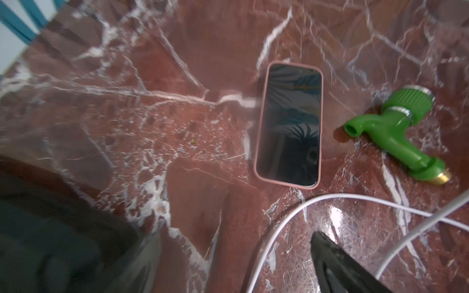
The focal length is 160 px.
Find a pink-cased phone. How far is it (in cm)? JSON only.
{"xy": [274, 62], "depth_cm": 22.3}
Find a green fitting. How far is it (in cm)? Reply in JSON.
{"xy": [409, 104], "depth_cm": 18.1}
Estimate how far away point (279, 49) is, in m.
0.242
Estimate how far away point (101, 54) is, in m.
0.234
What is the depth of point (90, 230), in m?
0.114
